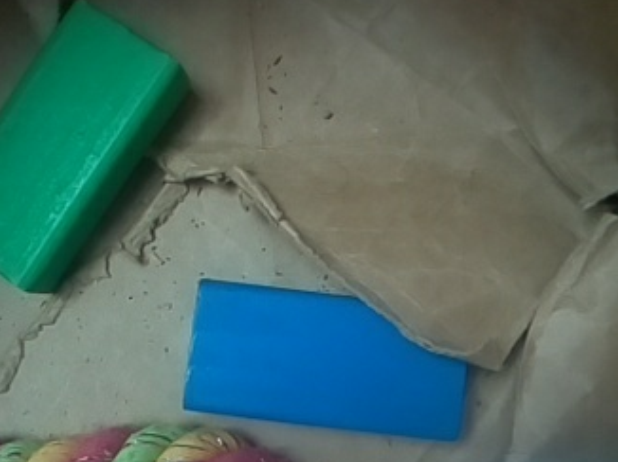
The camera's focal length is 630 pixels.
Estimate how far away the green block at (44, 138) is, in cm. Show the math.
Actual span ≈ 3.1 cm
Edge pixels: (1, 110), (119, 188)
Apparent span = √((119 - 1)² + (188 - 110)²) = 141 px
Depth = focal length · actual span / apparent span = 630 · 3.1 / 141 = 13.9 cm
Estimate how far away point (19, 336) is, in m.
0.151
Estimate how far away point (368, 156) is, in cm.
15.0
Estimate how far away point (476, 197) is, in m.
0.146
